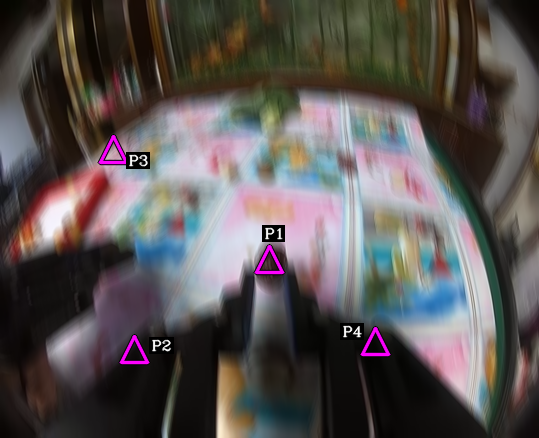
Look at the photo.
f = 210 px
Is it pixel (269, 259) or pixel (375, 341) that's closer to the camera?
pixel (375, 341)
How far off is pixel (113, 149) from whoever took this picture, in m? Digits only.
0.406
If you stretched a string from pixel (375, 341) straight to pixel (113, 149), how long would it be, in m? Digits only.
0.603
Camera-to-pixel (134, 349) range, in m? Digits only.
0.048
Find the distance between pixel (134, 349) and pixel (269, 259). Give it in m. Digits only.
0.088
